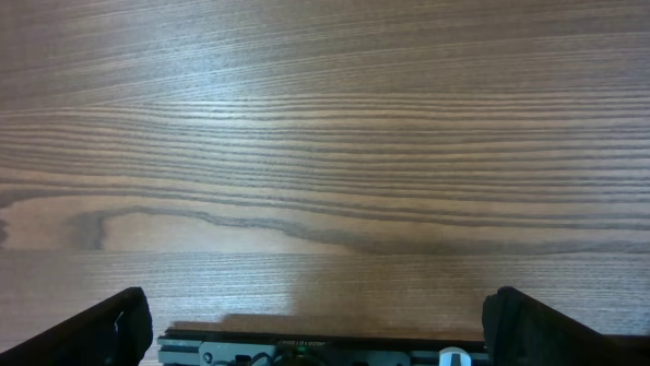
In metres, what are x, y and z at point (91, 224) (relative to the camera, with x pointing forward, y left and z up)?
(0.374, 0.250, -0.044)

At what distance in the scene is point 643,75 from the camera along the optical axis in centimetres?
29.1

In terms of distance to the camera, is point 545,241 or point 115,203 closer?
point 545,241

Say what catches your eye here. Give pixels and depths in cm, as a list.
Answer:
- base rail (333,350): 32.3 cm

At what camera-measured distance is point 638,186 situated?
0.983 feet

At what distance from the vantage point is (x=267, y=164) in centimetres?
34.1

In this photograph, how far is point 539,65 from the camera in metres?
0.301

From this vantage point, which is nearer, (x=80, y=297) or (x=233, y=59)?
(x=233, y=59)

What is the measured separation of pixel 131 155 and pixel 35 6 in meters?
0.182

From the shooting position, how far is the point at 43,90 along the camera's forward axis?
1.200ft

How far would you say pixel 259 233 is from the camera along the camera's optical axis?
1.147 feet

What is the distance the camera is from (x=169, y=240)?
0.364 metres

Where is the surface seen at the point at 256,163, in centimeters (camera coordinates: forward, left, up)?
(34.3, 6.6, 1.9)

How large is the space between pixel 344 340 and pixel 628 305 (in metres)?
0.254

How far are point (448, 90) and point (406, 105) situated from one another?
3.8cm

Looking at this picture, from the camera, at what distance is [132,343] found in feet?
0.285

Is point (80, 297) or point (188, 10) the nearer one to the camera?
point (188, 10)

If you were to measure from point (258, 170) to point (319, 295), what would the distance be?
13.5cm
